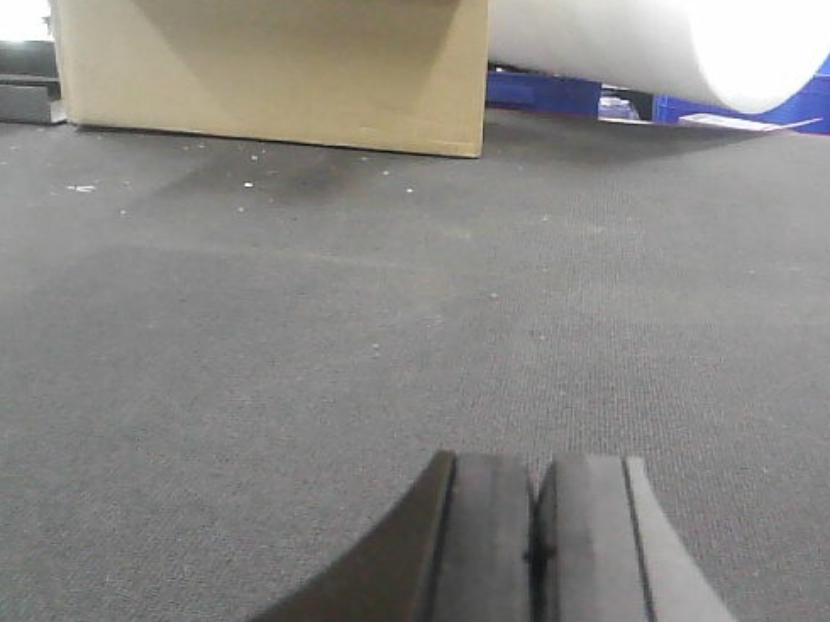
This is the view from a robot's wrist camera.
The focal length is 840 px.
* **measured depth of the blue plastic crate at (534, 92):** 1276 mm
